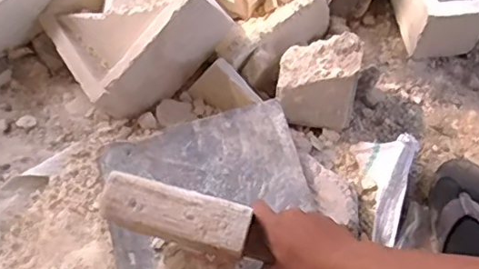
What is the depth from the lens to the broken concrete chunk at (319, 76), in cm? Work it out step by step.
Opposite edges: (337, 34), (337, 132)
Actual span across the view ≈ 13.5 cm
Span in the image = 132 - 34 = 98 px
Focal length ≈ 570 px
Distance = focal length · actual span / span in the image = 570 · 13.5 / 98 = 78.5 cm
